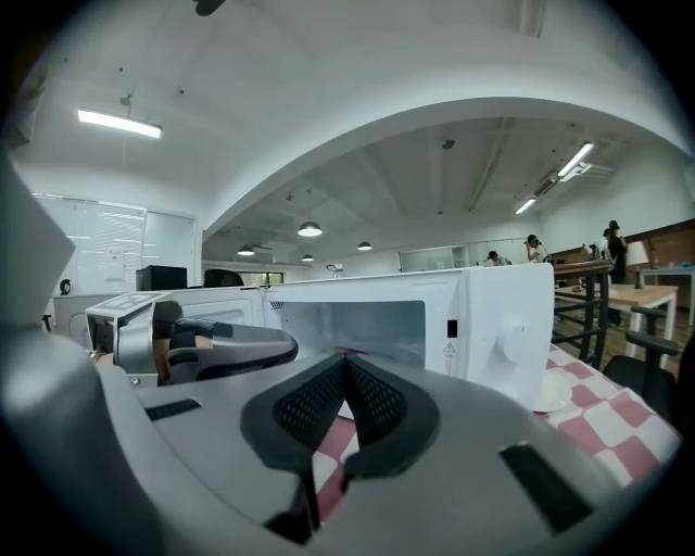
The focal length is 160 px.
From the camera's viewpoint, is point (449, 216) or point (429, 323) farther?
point (449, 216)

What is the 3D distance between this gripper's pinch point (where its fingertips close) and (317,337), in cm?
39.1

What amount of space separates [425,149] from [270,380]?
3.42m

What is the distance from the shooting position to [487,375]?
0.397ft

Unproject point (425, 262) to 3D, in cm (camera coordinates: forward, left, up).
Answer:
(521.5, -259.1, 46.8)

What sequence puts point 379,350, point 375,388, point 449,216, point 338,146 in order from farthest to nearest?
1. point 449,216
2. point 338,146
3. point 379,350
4. point 375,388

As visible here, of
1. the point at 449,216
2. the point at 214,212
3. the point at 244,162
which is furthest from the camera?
the point at 449,216

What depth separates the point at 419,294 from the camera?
0.611ft

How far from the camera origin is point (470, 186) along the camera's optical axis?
10.259 feet

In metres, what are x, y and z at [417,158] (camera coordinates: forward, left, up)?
(2.488, -1.268, 2.176)

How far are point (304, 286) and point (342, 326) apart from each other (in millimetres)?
310

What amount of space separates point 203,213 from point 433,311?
3756mm

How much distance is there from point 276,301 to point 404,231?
17.820ft

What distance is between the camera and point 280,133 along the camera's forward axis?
4.513ft

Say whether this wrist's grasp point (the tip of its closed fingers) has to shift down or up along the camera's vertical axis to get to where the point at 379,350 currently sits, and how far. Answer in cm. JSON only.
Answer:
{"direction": "down", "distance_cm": 15.9}

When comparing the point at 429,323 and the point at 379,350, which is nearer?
the point at 429,323

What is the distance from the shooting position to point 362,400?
8.4 centimetres

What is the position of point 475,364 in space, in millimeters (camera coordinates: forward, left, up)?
(129, -128, -90)

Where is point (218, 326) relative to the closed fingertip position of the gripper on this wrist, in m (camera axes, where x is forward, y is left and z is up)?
(0.001, 0.097, 0.013)

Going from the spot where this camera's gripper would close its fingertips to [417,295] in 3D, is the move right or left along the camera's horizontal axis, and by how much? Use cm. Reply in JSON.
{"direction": "right", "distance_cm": 9.0}

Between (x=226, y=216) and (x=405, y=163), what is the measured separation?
128.21 inches

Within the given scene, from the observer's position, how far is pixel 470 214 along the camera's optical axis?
4.21 meters

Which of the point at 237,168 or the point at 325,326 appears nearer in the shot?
the point at 325,326

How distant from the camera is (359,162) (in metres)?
2.64

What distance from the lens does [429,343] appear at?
0.18m

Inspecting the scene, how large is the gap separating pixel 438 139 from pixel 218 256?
6.15 meters

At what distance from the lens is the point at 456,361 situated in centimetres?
16.3
